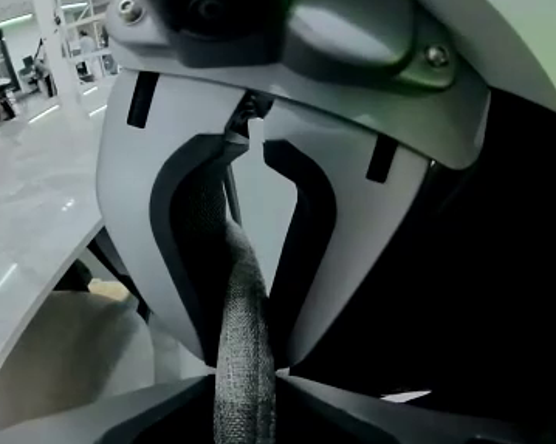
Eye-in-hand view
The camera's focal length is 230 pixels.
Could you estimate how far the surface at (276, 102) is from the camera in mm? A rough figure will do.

66mm.

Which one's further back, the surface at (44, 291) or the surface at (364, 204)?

The surface at (44, 291).

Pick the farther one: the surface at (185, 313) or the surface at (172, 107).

The surface at (185, 313).

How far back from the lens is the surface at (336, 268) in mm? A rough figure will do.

86mm.

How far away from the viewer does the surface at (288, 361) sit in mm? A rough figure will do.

89mm.

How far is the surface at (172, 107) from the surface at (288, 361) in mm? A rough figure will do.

105mm.

